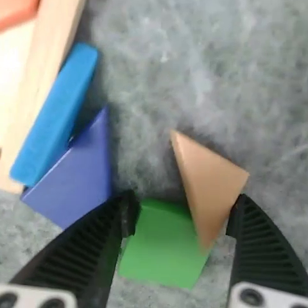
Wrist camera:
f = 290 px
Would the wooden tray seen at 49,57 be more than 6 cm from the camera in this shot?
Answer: yes
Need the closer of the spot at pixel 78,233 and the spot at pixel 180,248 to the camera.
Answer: The spot at pixel 78,233, by the look of it.
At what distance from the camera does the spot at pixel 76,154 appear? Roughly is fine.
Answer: 11 cm from the camera.
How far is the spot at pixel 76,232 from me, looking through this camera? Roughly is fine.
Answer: The spot at pixel 76,232 sits about 10 cm away.
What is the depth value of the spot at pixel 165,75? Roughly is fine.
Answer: Estimated at 10 cm.
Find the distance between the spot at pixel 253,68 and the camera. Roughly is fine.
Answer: About 10 cm.
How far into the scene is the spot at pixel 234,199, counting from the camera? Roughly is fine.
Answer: It's roughly 11 cm from the lens.
